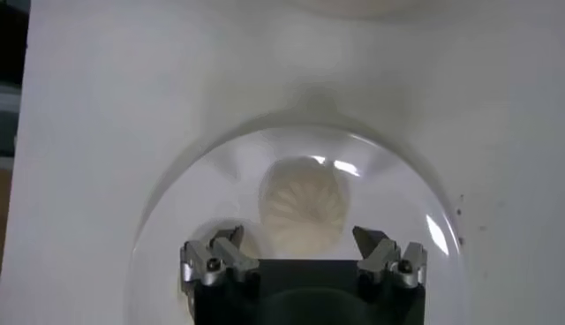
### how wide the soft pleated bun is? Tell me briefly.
Somewhere near 0.088 m.

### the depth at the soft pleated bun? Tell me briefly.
Close to 0.285 m.

